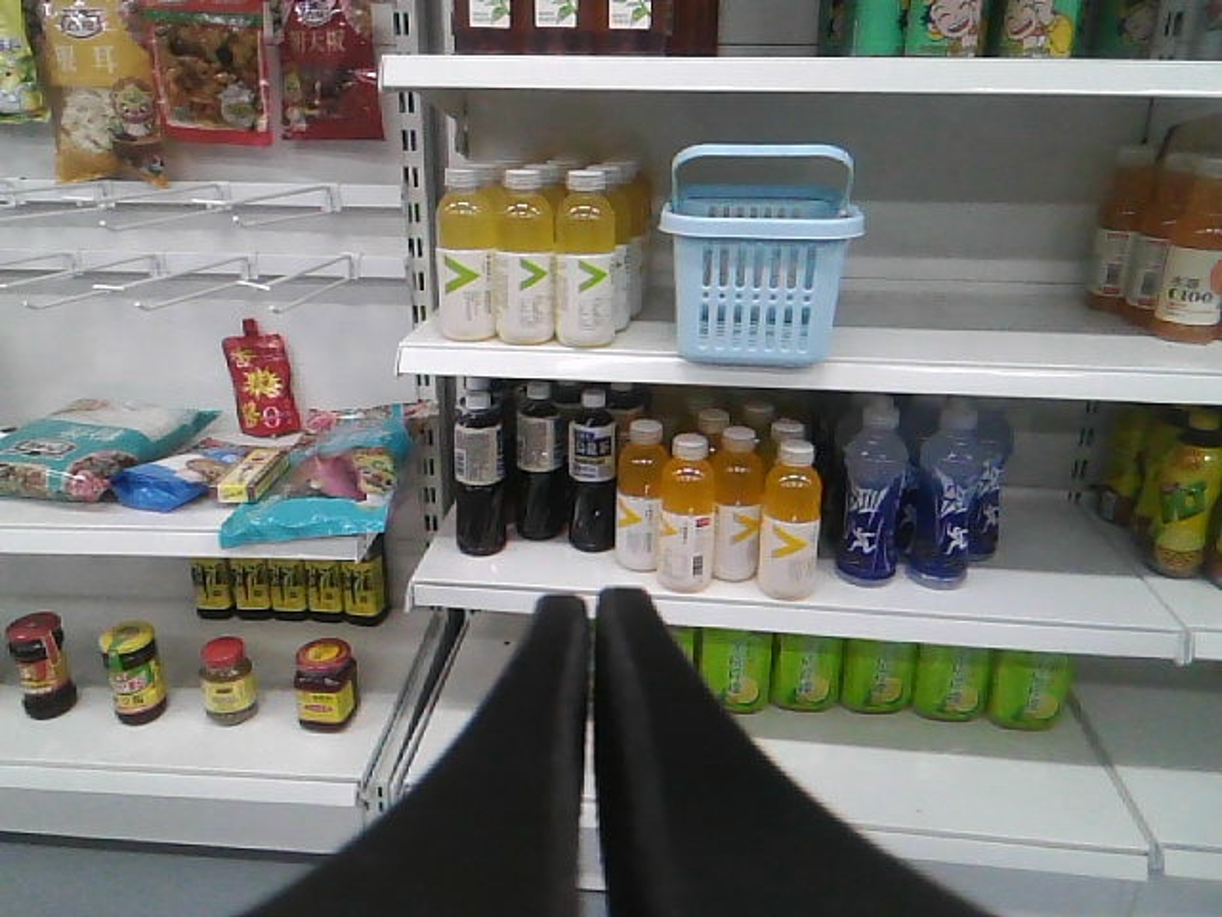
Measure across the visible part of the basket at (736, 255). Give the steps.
Real size ≈ 16.2 cm
Opposite edges: (674, 255), (844, 255)
Size in pixels = 844 - 674 = 170 px
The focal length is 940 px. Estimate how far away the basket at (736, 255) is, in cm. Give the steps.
Depth = focal length · real size / size in pixels = 940 · 16.2 / 170 = 89.6 cm
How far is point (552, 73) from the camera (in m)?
0.903
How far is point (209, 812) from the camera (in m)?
1.202
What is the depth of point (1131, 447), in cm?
124.4
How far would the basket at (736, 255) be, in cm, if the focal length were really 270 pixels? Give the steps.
Depth = focal length · real size / size in pixels = 270 · 16.2 / 170 = 25.7 cm
